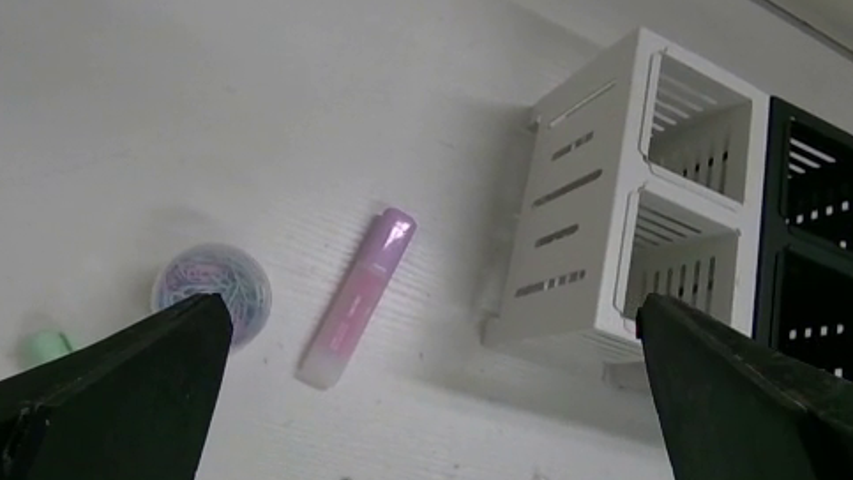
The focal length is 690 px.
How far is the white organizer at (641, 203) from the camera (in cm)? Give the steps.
Physical size ≈ 14.8 cm
Edges: (529, 181), (758, 231)
Apparent size = sqrt((758 - 529)^2 + (231 - 181)^2) = 234 px
Depth = focal length * physical size / apparent size = 690 * 14.8 / 234 = 43.6 cm
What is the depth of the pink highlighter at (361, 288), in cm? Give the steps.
Physical size ≈ 12.0 cm
Edges: (312, 385), (400, 213)
Apparent size = sqrt((400 - 312)^2 + (385 - 213)^2) = 193 px
Depth = focal length * physical size / apparent size = 690 * 12.0 / 193 = 42.9 cm
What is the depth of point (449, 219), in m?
0.477
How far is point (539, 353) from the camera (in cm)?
48.2
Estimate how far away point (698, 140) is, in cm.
47.2
